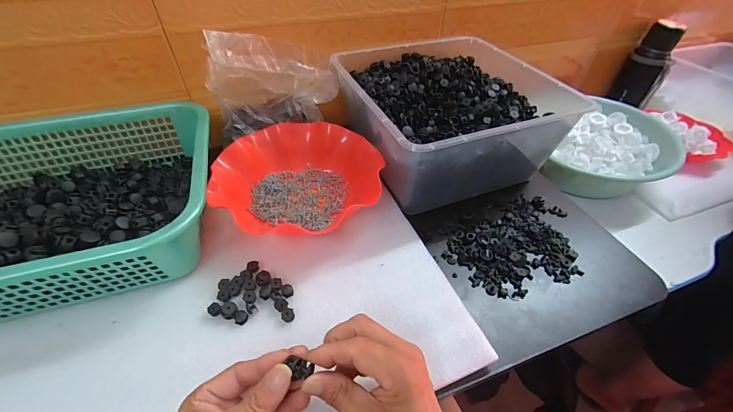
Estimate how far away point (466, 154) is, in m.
0.47
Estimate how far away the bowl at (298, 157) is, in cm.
46.0
